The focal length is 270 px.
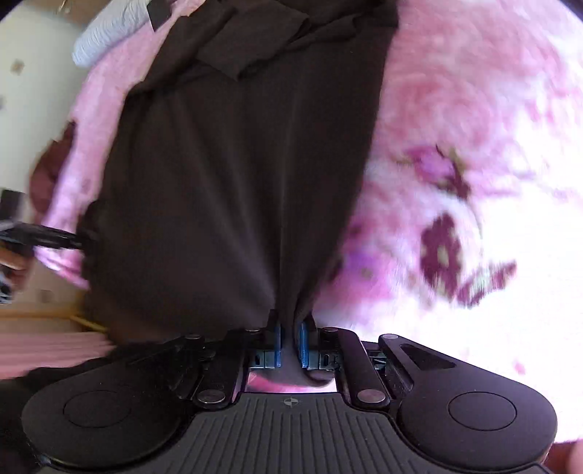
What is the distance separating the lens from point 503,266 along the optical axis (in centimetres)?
15.3

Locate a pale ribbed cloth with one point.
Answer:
[106,32]

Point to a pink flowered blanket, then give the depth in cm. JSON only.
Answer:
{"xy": [473, 109], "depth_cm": 17.0}

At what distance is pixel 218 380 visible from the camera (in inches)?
2.42

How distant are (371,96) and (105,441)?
249mm

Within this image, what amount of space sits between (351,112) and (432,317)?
169 mm

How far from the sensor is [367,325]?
0.198m

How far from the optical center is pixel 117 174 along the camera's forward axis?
0.338 m

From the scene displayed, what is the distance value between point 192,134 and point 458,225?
0.274 meters

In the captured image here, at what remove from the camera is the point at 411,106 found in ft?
0.647

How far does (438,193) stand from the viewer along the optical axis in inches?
7.22

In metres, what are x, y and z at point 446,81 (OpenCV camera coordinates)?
(0.147, -0.155, 0.182)

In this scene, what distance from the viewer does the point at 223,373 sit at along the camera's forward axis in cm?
6.5

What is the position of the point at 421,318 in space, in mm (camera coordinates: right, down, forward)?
(99, 51, 179)

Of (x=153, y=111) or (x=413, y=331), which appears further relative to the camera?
(x=153, y=111)

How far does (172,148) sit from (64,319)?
6.236 feet

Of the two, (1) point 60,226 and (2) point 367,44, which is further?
(1) point 60,226

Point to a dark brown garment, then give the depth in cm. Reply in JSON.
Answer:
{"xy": [237, 164], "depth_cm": 23.8}

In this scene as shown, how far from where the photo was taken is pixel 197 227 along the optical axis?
24.4 centimetres

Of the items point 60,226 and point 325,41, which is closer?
point 325,41
